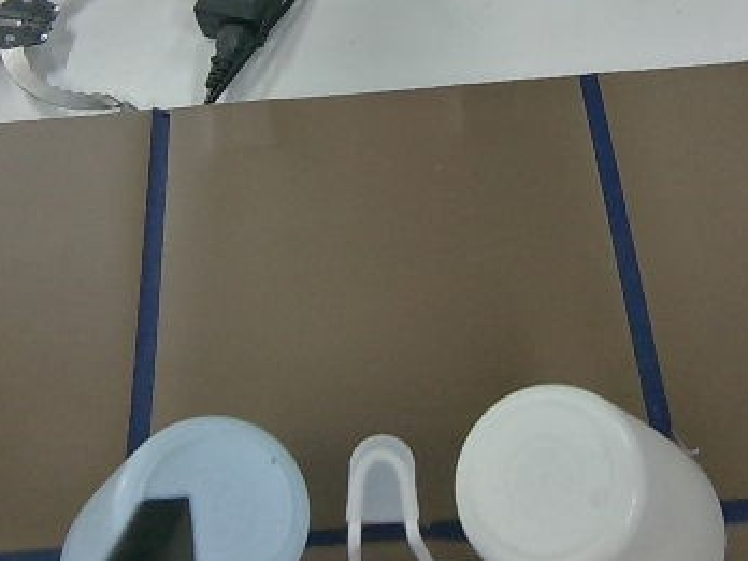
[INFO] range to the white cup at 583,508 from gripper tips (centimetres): 13.3
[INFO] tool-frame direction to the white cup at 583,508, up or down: down
